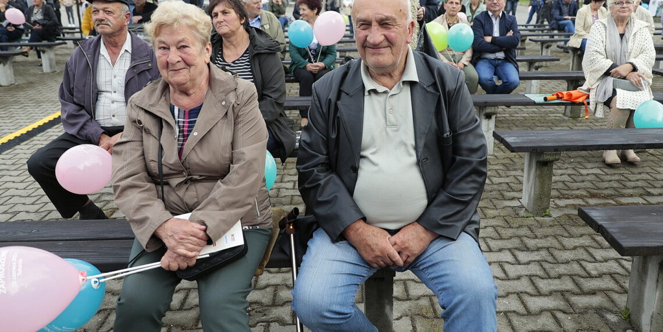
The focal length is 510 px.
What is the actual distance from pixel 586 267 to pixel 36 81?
36.4 feet

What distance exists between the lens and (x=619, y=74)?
16.0 ft

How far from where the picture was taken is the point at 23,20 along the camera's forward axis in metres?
12.9

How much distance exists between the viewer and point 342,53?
11.3m

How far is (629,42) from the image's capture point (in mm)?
4883

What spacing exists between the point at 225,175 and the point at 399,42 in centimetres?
100

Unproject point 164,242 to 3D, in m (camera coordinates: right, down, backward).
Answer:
(-0.70, 0.32, -2.14)

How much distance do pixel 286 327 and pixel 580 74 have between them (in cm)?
566

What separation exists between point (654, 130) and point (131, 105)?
158 inches

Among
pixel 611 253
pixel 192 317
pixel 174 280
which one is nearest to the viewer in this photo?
pixel 174 280

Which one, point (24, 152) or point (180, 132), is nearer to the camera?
point (180, 132)

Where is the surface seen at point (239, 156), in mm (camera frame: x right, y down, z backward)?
(-418, -44, -2309)

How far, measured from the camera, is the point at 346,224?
7.19 feet

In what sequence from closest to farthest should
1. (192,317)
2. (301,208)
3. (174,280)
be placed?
1. (174,280)
2. (192,317)
3. (301,208)

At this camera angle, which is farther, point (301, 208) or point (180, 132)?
point (301, 208)

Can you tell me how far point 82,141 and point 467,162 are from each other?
2.74 meters

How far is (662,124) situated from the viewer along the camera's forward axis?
14.3 ft

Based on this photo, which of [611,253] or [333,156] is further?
[611,253]

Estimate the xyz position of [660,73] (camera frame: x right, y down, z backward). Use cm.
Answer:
(470, -132, -721)

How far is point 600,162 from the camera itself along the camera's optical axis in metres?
5.20

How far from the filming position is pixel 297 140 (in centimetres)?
438

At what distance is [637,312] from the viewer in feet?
8.67

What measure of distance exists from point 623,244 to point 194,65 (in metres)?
2.09
